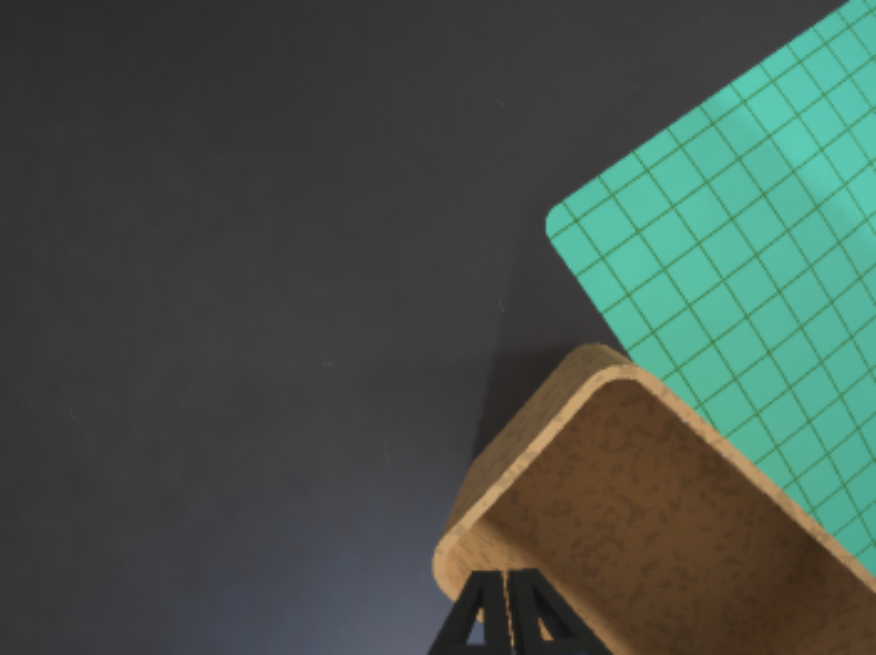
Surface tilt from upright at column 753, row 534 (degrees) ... 90
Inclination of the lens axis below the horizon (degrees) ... 81
